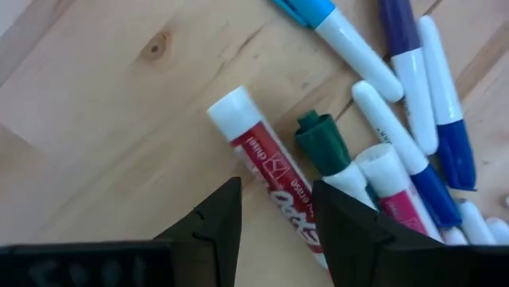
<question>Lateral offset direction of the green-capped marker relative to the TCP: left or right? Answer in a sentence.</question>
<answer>The lateral correction needed for the green-capped marker is to the right.</answer>
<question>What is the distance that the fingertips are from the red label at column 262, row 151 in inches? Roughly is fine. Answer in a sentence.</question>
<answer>From the fingertips, the distance to the red label comes to 1 in.</answer>
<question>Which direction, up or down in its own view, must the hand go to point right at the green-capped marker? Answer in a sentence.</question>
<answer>Judging by the wrist camera, the tool tip reaches alignment with the green-capped marker by moving up.</answer>
